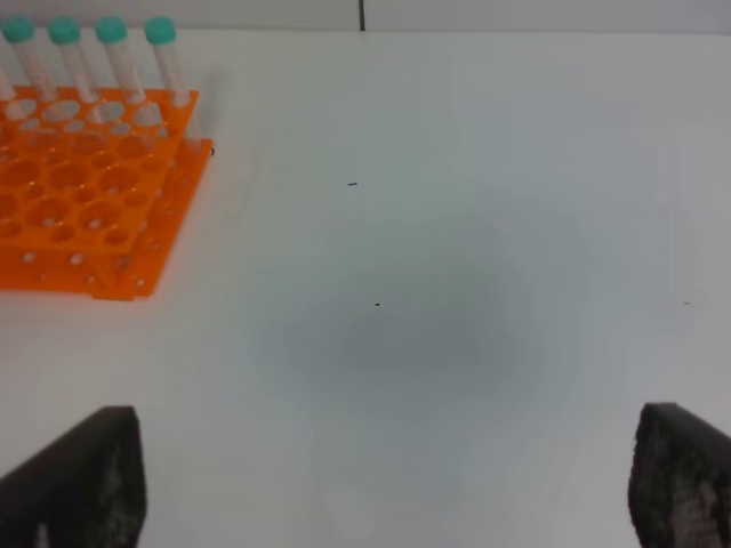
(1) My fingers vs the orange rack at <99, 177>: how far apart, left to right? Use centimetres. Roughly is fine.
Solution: left: 17
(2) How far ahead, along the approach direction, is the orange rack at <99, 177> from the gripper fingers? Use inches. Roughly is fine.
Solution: 15
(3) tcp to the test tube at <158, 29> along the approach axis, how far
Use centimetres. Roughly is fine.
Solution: 41
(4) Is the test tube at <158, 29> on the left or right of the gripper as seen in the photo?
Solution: left
